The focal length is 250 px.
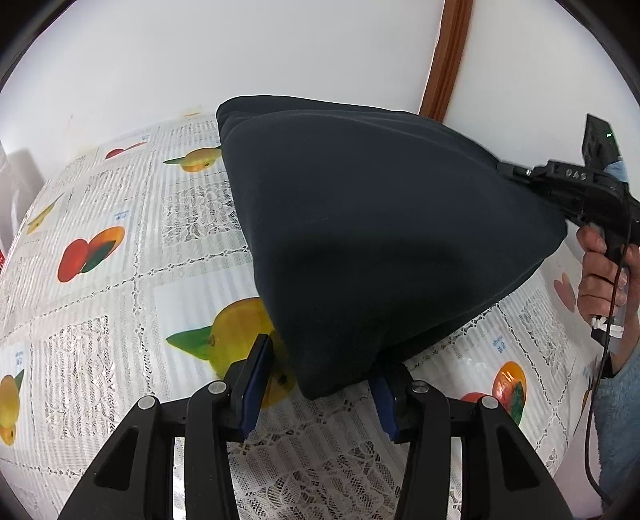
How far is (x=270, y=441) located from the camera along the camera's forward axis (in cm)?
9.5

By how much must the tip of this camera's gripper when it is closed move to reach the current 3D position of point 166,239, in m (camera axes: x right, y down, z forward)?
(-0.118, -0.065, 0.033)

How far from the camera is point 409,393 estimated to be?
0.074 metres

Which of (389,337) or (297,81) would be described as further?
(297,81)

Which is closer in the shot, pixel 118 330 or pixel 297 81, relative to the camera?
pixel 118 330

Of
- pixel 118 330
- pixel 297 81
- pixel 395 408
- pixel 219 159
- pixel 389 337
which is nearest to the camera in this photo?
pixel 395 408

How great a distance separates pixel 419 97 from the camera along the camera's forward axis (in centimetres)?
54.5

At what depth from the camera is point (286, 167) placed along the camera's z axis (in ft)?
0.388

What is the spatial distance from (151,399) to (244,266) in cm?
10.8

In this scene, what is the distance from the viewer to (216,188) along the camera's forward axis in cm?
21.1

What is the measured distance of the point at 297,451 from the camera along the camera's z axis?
0.095m

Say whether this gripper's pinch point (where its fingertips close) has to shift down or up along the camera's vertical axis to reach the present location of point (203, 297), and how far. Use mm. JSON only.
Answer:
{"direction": "up", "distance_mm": 23}

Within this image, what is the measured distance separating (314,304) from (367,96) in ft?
2.082

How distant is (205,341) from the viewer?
4.86 inches

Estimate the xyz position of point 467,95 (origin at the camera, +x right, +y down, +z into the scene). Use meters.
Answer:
(0.446, -0.541, 0.469)

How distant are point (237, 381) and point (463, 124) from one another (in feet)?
2.694

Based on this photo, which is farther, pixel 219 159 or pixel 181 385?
pixel 219 159

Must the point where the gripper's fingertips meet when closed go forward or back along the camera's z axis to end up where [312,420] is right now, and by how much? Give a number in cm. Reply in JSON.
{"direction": "back", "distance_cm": 2.5}

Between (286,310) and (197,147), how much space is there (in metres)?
0.300

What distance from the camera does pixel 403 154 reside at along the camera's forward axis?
142 mm

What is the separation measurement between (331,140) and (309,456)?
17.7 centimetres

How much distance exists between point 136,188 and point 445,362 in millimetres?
328

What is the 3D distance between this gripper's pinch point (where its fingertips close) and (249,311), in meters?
0.044

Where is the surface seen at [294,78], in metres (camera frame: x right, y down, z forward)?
(-0.046, -0.412, 0.380)

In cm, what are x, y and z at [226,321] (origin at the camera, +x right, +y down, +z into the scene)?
(-5.2, 2.5, 13.3)

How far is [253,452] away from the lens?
91 mm

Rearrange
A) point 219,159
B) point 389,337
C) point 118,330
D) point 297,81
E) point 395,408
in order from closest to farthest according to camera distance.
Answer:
point 395,408
point 389,337
point 118,330
point 219,159
point 297,81
